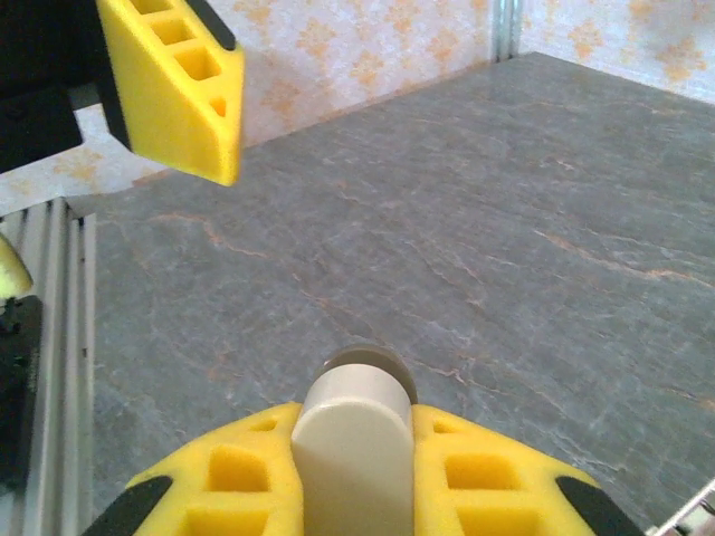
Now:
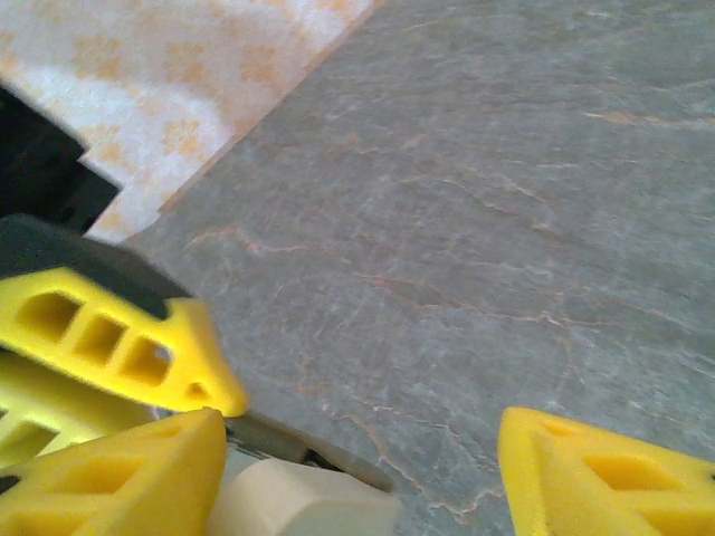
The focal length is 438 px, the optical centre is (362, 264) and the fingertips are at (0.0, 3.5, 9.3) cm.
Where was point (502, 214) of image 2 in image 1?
[445, 283]
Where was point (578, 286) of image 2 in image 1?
[489, 357]
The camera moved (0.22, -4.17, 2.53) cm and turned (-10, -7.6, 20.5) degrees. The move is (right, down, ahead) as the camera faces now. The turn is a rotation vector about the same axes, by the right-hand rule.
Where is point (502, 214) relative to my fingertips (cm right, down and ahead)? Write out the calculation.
Match in image 1: (445, 283)
Lens distortion: small
Corrected for the turn = (445, 283) rotated by (10, 7.6, -20.5) degrees = (495, 164)
Disparity in y = 164 - 214 = -50 px
Pixels from centre = 164 - 264 = -100 px
Depth = (focal length * move down - pixels from centre * move ahead) / disparity = (438 * (-4.17) - (-100) * 2.53) / (-50) = (-1826.46 - (-253)) / (-50) = -1573.46 / (-50) = 31.5 cm
Right of the camera = (x - centre x) * depth / focal length = (502 - 362) * 31.5 / 438 = 10.1 cm
Down from the camera = (y - centre y) * depth / focal length = (214 - 264) * 31.5 / 438 = -3.6 cm
From the fingertips = (right, down, depth) - fingertips = (10.1, -3.6, 31.5) - (0.0, 3.5, 9.3) = (10.1, -7.1, 22.2) cm
Between the fingers? no
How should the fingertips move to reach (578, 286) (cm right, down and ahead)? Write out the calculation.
Match in image 1: (489, 357)
Lens distortion: small
Corrected for the turn = (489, 357) rotated by (10, 7.6, -20.5) degrees = (564, 221)
Disparity in y = 221 - 286 = -65 px
Pixels from centre = 221 - 264 = -43 px
Depth = (focal length * move down - pixels from centre * move ahead) / disparity = (438 * (-4.17) - (-43) * 2.53) / (-65) = (-1826.46 - (-108.79)) / (-65) = -1717.67 / (-65) = 26.4 cm
Right of the camera = (x - centre x) * depth / focal length = (578 - 362) * 26.4 / 438 = 13.0 cm
Down from the camera = (y - centre y) * depth / focal length = (286 - 264) * 26.4 / 438 = 1.3 cm
From the fingertips = (right, down, depth) - fingertips = (13.0, 1.3, 26.4) - (0.0, 3.5, 9.3) = (13.0, -2.2, 17.1) cm
Between the fingers? no
